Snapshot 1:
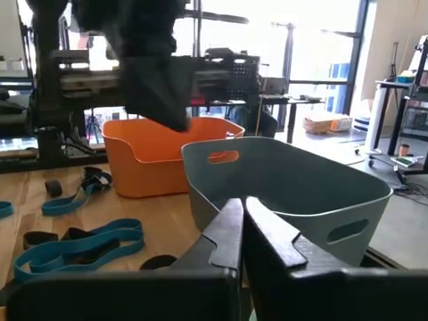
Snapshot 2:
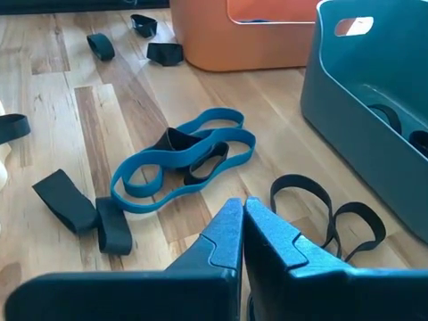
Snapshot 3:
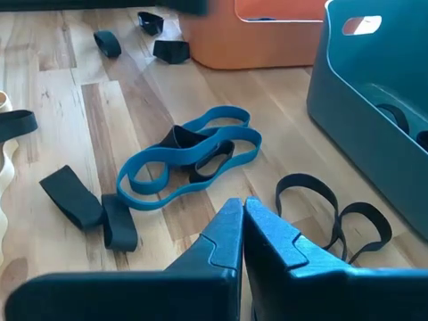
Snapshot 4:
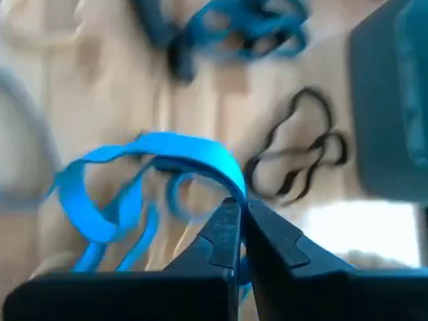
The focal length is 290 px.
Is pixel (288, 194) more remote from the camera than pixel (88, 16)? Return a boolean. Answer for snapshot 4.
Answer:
true
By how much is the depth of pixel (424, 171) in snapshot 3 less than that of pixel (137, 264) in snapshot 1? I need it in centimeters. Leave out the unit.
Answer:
14.1
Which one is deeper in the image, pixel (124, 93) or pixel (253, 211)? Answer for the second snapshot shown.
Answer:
pixel (124, 93)
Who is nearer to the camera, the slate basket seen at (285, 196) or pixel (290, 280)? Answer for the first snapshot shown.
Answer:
pixel (290, 280)
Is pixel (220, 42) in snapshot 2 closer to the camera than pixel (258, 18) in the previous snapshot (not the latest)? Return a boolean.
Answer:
true
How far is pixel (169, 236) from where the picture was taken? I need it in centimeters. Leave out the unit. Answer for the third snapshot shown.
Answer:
23.0
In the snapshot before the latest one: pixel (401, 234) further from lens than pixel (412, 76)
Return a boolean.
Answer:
false
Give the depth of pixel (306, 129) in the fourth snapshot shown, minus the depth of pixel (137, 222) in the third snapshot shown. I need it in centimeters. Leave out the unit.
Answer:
9.4
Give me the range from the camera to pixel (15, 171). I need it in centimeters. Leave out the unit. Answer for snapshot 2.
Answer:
25.5
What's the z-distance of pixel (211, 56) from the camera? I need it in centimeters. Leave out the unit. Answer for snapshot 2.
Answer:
37.9
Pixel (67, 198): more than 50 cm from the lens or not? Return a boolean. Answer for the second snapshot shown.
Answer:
false
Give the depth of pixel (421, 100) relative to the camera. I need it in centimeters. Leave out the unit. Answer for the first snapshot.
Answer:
281.1
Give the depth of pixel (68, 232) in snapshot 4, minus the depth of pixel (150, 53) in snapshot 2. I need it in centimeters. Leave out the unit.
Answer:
-19.6
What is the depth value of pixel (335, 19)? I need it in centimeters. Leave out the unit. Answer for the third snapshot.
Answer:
31.2
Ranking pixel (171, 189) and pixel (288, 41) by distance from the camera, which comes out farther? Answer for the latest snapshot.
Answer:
pixel (288, 41)
